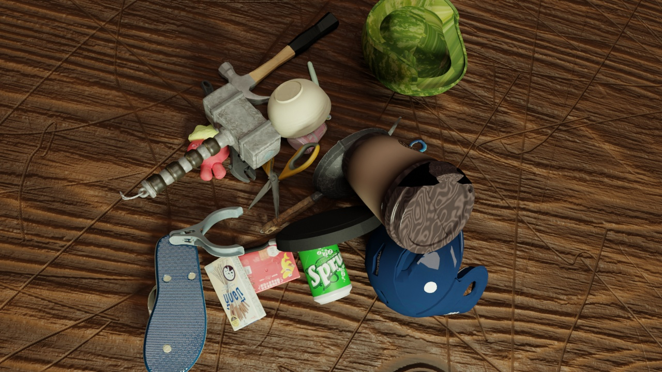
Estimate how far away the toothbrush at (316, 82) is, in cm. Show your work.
Edge pixels: (308, 61), (328, 120)
Real span parallel to the image plane ≈ 15.2 cm
Span in pixels = √((328 - 308)² + (120 - 61)²) = 62 px
Focal length ≈ 470 px
Depth = focal length · real span / span in pixels = 470 · 15.2 / 62 = 115.2 cm
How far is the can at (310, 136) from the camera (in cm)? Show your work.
Edge pixels: (289, 144), (327, 127)
Real span parallel to the image plane ≈ 9.7 cm
Span in pixels = √((327 - 289)² + (144 - 127)²) = 42 px
Depth = focal length · real span / span in pixels = 470 · 9.7 / 42 = 108.5 cm
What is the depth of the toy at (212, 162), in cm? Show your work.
Edge pixels: (196, 126), (222, 178)
Real span parallel to the image plane ≈ 13.0 cm
Span in pixels = √((222 - 196)² + (178 - 126)²) = 58 px
Depth = focal length · real span / span in pixels = 470 · 13.0 / 58 = 105.3 cm
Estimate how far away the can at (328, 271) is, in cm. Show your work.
Edge pixels: (317, 248), (335, 300)
Real span parallel to the image plane ≈ 12.0 cm
Span in pixels = √((335 - 317)² + (300 - 248)²) = 55 px
Depth = focal length · real span / span in pixels = 470 · 12.0 / 55 = 102.5 cm
